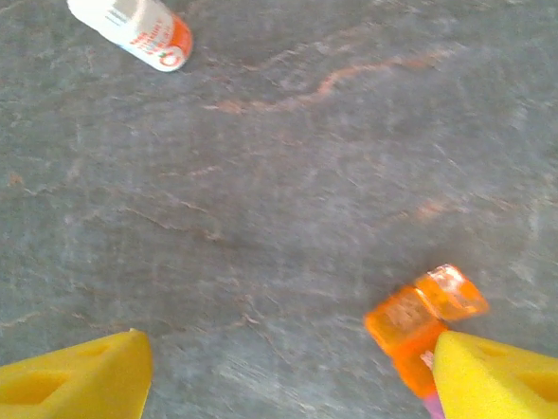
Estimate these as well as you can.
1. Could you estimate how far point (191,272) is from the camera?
Roughly 29.7 cm.
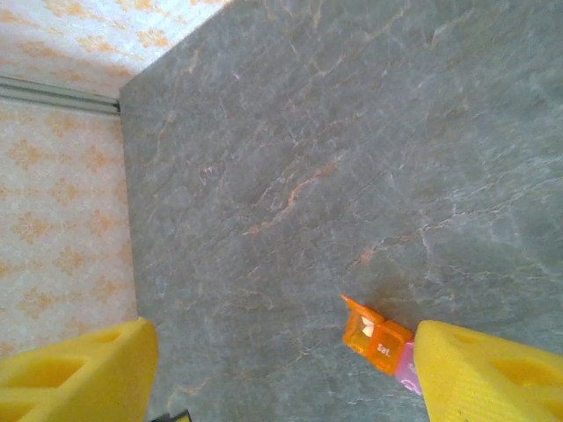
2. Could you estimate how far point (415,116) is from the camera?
Roughly 30.5 cm.
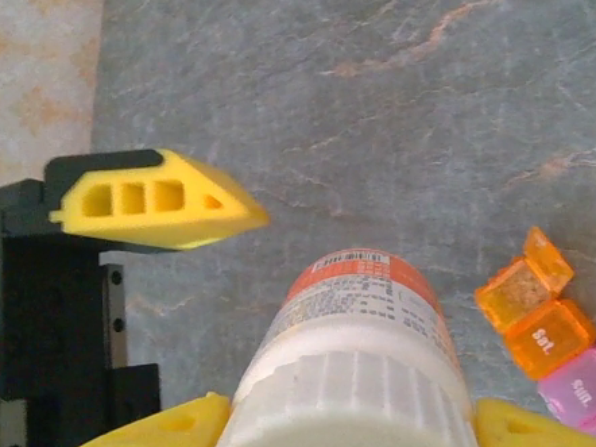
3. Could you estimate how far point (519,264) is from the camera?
Roughly 27.0 cm.
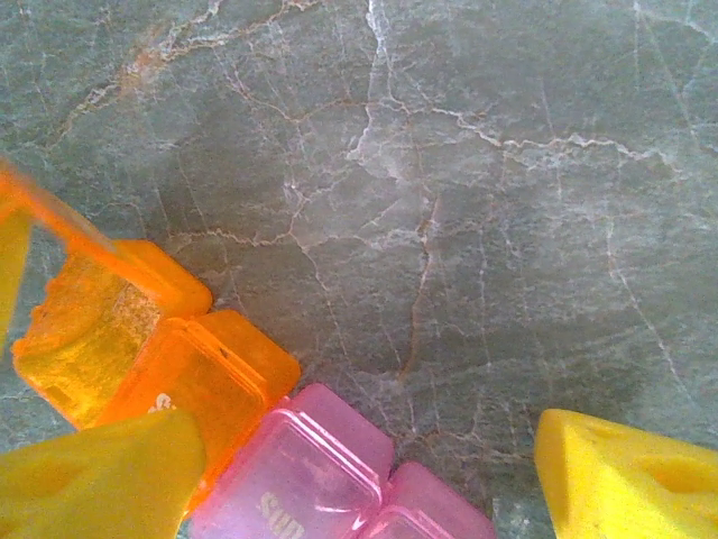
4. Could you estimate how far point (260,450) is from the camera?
Roughly 8.7 cm.
